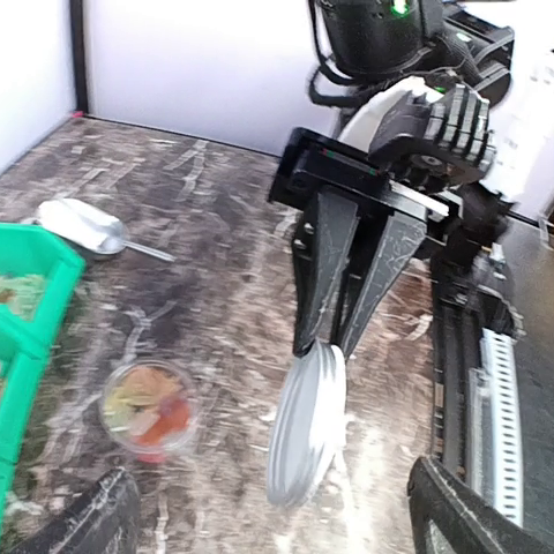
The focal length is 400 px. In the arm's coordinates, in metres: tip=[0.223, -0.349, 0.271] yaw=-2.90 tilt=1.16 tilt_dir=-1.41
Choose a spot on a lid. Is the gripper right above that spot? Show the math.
Lid: at (307, 435)
Spot straight below the gripper: (221, 546)
Error right in the picture ≈ 0.021 m
Error up in the picture ≈ 0.031 m
Picture right, in the arm's axes = (cos(yaw), sin(yaw)) = (cos(-2.90), sin(-2.90)) = (-0.971, -0.239)
Picture up, in the arm's axes = (-sin(yaw), cos(yaw)) = (0.239, -0.971)
Move = error right × picture right + error up × picture up = 0.021 × (-0.971, -0.239) + 0.031 × (0.239, -0.971) = (-0.013, -0.035) m
New position = tip + move = (0.223, -0.349) + (-0.013, -0.035) = (0.210, -0.384) m
Distance to move = √((-0.013)² + (-0.035)²) = 0.037 m
Lined up (within 0.02 m)? 0.037 ≥ 0.02, so no
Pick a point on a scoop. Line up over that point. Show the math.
Scoop: at (74, 219)
Spot straight below the gripper: (221, 546)
Error right in the picture ≈ -0.201 m
Error up in the picture ≈ 0.324 m
Picture right, in the arm's axes = (cos(yaw), sin(yaw)) = (cos(-2.90), sin(-2.90)) = (-0.971, -0.239)
Picture up, in the arm's axes = (-sin(yaw), cos(yaw)) = (0.239, -0.971)
Move = error right × picture right + error up × picture up = -0.201 × (-0.971, -0.239) + 0.324 × (0.239, -0.971) = (0.273, -0.267) m
New position = tip + move = (0.223, -0.349) + (0.273, -0.267) = (0.496, -0.616) m
Distance to move = √(0.273² + (-0.267)²) = 0.382 m
Already lined up (within 0.02 m)? 0.382 ≥ 0.02, so no
